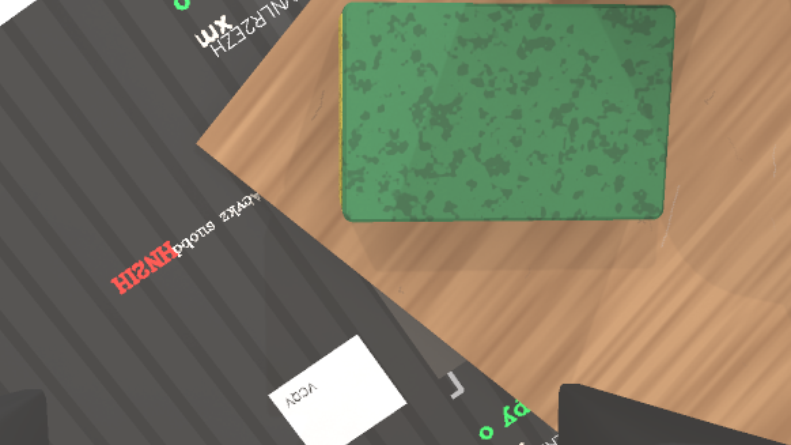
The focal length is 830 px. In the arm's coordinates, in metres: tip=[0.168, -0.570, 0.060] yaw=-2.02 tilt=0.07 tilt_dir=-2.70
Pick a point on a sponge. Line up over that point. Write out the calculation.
Sponge: at (503, 110)
Spot straight below the gripper: (306, 288)
Gap right in the picture ≈ 0.052 m
Gap up in the picture ≈ 0.053 m
Picture right, in the arm's axes = (cos(yaw), sin(yaw)) = (cos(-2.02), sin(-2.02)) = (-0.434, -0.901)
Picture up, in the arm's axes = (-sin(yaw), cos(yaw)) = (0.901, -0.434)
Move = gap right × picture right + gap up × picture up = 0.052 × (-0.434, -0.901) + 0.053 × (0.901, -0.434) = (0.025, -0.070) m
New position = tip + move = (0.168, -0.570) + (0.025, -0.070) = (0.193, -0.640) m
Length of the move = √(0.025² + (-0.070)²) = 0.074 m
Lined up before the move (within 0.02 m)? 0.074 ≥ 0.02, so no
